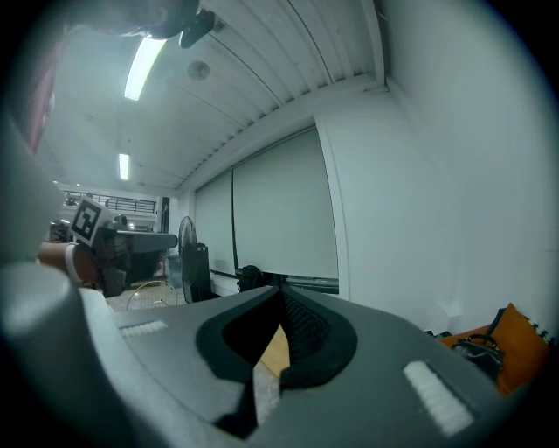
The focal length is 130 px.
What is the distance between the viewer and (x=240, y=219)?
2.194 m

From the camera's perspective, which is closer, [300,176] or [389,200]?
[389,200]

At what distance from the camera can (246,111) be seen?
60.28 inches

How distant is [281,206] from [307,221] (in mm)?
425

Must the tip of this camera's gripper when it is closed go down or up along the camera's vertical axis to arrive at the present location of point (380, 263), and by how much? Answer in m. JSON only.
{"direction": "down", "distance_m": 0.306}

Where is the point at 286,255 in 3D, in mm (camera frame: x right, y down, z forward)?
(77, 427, 1669)

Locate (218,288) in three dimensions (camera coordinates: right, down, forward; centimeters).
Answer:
(-114.8, 122.6, 215.8)

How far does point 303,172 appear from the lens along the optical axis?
1609 mm

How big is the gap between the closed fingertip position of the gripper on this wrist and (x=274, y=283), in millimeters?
1862

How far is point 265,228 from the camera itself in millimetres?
1876

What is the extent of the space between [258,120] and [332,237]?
1978 millimetres

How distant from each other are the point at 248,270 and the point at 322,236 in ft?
3.779

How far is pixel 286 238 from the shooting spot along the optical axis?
1687 millimetres

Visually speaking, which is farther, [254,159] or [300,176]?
[254,159]

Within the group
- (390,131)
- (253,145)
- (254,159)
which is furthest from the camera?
(254,159)

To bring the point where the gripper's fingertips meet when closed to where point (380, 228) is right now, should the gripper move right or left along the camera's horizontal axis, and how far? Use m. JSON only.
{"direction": "right", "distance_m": 0.855}

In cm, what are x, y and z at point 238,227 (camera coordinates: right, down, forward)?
(-74.4, 8.9, 222.2)

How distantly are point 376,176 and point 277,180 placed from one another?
1.241 meters

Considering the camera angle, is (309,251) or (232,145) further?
(232,145)

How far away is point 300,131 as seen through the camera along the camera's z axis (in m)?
1.626

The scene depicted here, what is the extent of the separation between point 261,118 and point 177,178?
9.942 feet

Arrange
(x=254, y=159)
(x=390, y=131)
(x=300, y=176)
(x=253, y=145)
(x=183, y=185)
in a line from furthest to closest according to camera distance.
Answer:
(x=183, y=185)
(x=254, y=159)
(x=253, y=145)
(x=300, y=176)
(x=390, y=131)

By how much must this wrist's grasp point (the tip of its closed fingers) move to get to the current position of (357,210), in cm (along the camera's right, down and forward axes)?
(69.8, -15.7, 98.3)

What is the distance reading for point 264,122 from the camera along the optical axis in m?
1.672

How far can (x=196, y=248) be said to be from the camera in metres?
1.365

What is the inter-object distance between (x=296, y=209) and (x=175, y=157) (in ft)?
9.236

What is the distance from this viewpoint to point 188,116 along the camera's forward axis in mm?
1380
